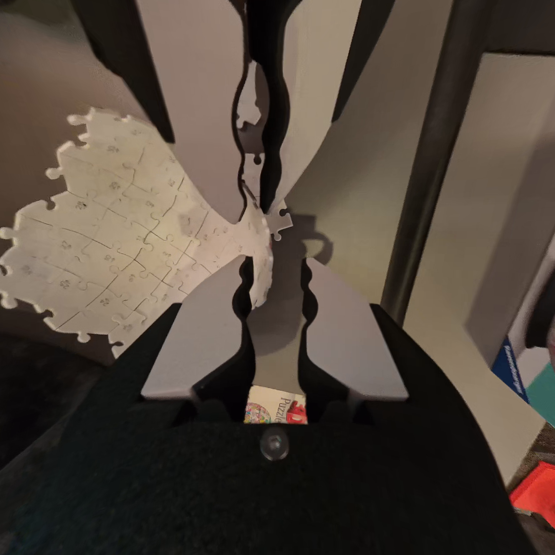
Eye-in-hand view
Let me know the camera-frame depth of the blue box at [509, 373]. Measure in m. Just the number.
0.20
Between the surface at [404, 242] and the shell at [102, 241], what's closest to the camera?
shell at [102, 241]
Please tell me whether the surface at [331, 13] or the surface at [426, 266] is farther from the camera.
surface at [426, 266]
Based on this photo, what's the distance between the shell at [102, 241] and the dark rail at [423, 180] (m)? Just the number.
0.22
